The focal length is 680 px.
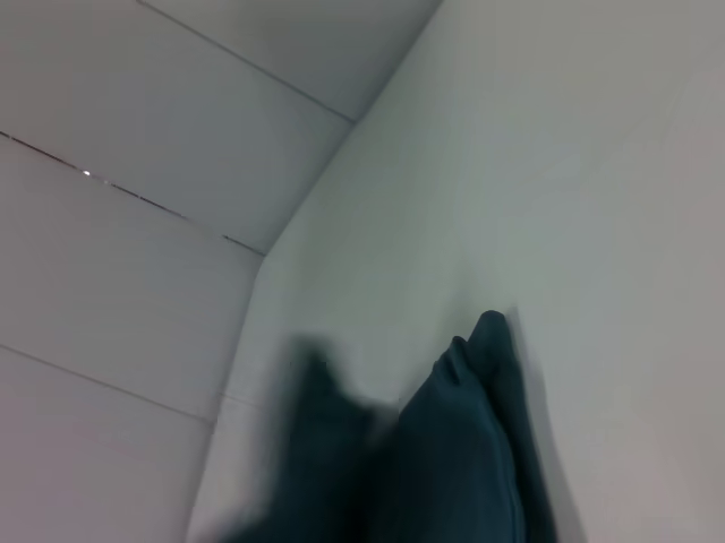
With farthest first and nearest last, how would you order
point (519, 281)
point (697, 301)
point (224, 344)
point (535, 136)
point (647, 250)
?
point (224, 344)
point (535, 136)
point (519, 281)
point (647, 250)
point (697, 301)

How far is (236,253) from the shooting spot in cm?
134.2

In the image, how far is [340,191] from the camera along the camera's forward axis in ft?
3.394

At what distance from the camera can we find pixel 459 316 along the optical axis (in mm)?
504

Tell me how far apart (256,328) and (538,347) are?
0.816m

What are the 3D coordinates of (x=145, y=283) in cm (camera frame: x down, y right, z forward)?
(1.6, -38.9, 119.9)

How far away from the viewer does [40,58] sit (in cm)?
104.9

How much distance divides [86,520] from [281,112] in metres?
0.669

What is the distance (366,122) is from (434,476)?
2.476 ft

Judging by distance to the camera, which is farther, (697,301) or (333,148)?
(333,148)

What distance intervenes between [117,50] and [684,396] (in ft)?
3.228

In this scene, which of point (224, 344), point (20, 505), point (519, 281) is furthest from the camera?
point (224, 344)

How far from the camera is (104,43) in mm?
1030

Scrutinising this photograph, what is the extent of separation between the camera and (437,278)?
0.570m

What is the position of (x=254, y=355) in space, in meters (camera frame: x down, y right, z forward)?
(0.128, -0.181, 1.080)

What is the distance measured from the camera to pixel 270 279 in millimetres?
1221

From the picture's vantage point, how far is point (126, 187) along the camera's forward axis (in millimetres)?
1232

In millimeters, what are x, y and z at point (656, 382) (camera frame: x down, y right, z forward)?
(48, 127, 306)

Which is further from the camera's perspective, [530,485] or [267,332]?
[267,332]

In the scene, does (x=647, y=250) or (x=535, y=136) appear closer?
(x=647, y=250)

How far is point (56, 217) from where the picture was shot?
1159mm

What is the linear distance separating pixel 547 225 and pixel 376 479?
21.3 cm

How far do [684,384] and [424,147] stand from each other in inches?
19.95
